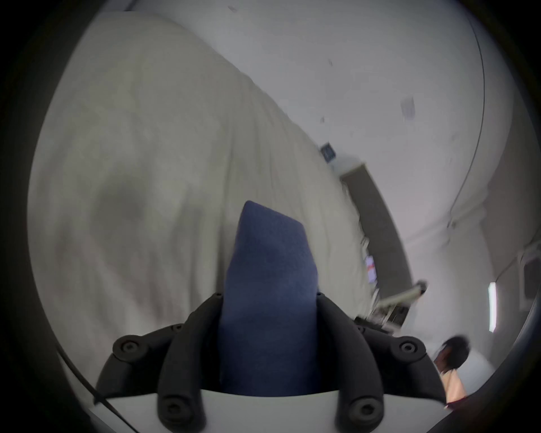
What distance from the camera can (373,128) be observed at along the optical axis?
1061 millimetres

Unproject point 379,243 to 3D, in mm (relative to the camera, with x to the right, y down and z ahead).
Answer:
(782, 192, 974)

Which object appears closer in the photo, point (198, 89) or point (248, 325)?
point (248, 325)

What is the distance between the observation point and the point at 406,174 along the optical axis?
1513 millimetres

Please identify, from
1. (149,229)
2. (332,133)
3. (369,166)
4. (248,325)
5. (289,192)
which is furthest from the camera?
(369,166)

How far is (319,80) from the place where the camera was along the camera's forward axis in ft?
2.48

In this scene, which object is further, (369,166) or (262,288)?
(369,166)

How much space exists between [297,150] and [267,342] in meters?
0.64

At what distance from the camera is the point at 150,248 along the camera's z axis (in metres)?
0.10

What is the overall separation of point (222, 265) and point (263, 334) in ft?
0.33

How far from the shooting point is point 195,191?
0.526 ft

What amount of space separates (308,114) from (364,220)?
35.35 inches

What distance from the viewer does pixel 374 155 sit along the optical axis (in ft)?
4.28

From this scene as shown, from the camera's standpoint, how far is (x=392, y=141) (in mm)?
1151

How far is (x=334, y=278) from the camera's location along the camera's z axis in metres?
0.41

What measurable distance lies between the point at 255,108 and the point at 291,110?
68.6cm

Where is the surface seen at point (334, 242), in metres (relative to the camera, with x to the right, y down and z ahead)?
(0.215, 0.087, 0.512)

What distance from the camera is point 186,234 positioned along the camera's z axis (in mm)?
136

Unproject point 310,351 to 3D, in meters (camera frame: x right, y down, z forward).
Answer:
(0.021, 0.071, 0.063)

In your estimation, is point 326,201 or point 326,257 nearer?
point 326,257

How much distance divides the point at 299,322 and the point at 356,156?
5.336 ft

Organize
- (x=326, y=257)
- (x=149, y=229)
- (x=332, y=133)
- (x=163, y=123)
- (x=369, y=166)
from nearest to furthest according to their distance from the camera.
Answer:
(x=149, y=229)
(x=163, y=123)
(x=326, y=257)
(x=332, y=133)
(x=369, y=166)

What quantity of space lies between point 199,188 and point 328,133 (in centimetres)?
127.7
